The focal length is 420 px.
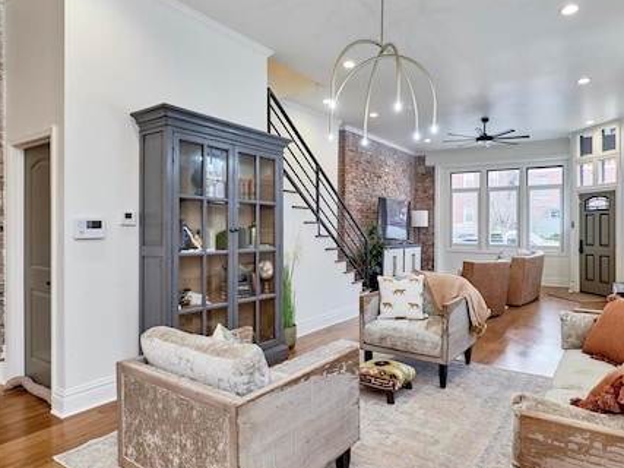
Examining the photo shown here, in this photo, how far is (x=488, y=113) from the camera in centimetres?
669

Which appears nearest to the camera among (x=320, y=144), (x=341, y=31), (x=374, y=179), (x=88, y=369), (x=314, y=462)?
(x=314, y=462)

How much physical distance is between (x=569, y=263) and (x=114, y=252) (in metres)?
8.67

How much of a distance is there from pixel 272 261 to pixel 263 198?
2.02 ft

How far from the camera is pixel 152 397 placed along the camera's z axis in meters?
1.78

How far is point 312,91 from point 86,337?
4288 mm

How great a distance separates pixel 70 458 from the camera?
94.2 inches

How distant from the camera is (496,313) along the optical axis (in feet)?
19.6

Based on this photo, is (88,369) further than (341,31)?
No

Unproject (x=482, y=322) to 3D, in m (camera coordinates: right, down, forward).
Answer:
(1.55, 0.80, 3.63)

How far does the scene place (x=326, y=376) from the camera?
1864 millimetres

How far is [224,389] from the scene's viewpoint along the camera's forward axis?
159cm

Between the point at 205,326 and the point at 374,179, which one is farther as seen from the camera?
the point at 374,179

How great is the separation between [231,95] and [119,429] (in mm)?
3078

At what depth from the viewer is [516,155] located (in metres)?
9.01

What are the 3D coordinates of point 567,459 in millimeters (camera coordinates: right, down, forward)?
(746, 657, 1147)

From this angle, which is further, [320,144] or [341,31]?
[320,144]

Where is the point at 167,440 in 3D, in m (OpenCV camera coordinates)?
(-0.57, 0.83, 1.73)

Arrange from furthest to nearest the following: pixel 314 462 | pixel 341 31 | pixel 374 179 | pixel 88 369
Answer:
pixel 374 179 → pixel 341 31 → pixel 88 369 → pixel 314 462

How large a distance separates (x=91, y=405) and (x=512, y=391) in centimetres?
311

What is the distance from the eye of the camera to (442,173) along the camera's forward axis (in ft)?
32.9

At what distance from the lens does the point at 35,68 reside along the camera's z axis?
328 centimetres

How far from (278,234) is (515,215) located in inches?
281
